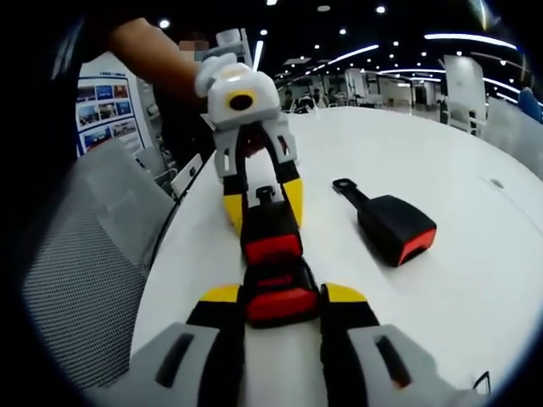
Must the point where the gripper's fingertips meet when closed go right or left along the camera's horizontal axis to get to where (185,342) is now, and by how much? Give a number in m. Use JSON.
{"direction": "left", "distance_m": 0.039}

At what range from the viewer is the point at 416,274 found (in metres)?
0.11

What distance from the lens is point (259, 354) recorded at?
0.09 meters

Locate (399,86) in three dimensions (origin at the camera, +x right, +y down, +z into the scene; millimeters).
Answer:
(3928, -3915, 3764)

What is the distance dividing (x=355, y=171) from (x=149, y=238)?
1.127ft

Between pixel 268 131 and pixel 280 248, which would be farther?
pixel 268 131

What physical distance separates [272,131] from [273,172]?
0.469 ft

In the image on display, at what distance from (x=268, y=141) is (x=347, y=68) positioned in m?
6.64

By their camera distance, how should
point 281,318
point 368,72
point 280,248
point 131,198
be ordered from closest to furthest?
1. point 281,318
2. point 280,248
3. point 131,198
4. point 368,72

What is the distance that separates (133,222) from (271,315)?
237 millimetres

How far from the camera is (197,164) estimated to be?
31.28 inches

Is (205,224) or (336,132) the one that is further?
(336,132)

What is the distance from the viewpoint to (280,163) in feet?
0.61

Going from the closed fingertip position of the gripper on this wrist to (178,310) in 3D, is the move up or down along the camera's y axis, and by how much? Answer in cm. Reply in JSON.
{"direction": "down", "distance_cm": 3.0}

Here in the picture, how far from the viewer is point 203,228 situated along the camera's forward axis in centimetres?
22.3

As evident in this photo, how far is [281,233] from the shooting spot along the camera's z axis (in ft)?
0.46

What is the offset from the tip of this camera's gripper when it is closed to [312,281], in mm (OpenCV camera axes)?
(19, -13, -14)

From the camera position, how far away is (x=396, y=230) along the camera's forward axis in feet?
0.37

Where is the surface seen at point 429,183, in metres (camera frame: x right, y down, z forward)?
(0.234, -0.038, 0.200)

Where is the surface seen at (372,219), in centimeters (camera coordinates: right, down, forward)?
(8.2, 1.0, 14.0)

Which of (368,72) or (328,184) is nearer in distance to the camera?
(328,184)

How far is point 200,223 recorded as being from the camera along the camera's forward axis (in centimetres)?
23.4

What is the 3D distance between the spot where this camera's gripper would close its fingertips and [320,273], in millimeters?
33

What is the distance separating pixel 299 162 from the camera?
1.140 ft

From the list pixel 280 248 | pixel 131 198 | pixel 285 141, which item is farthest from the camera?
pixel 131 198

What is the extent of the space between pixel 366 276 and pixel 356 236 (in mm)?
47

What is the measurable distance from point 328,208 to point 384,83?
6.58 m
